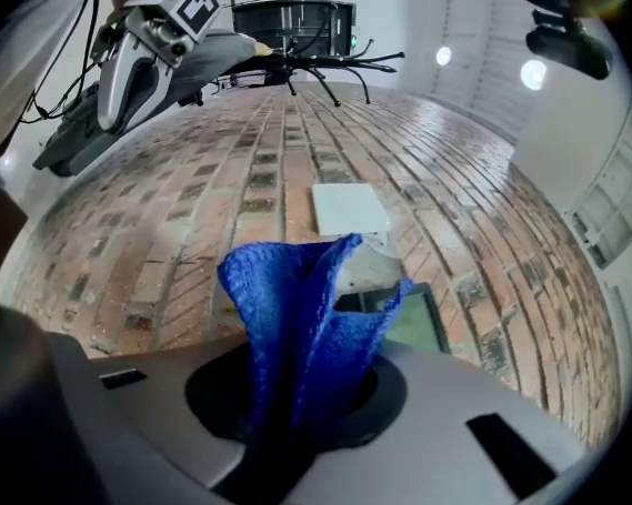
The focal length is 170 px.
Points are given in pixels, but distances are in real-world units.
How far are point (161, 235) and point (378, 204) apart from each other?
29.7 cm

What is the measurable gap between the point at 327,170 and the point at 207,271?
240 mm

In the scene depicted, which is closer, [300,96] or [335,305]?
[335,305]

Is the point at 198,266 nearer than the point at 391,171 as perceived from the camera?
Yes

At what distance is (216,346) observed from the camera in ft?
0.22

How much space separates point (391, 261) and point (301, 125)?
18.84 inches

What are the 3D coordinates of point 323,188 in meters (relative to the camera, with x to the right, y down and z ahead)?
(0.011, -0.089, 0.223)

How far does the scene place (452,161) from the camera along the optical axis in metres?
0.35

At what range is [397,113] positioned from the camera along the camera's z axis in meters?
0.65

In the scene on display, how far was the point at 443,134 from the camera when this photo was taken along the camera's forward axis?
0.52 metres

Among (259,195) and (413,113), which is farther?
(413,113)

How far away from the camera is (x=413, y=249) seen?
0.598 ft

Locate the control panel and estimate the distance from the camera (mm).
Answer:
[418,319], 125 mm

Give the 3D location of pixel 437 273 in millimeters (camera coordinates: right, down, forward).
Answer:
(134, 24, 165)

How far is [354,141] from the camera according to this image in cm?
36.0

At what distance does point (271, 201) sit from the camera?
21.9cm

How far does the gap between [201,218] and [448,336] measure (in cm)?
31.6

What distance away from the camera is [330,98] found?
2.725 feet

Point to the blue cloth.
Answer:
(307,321)
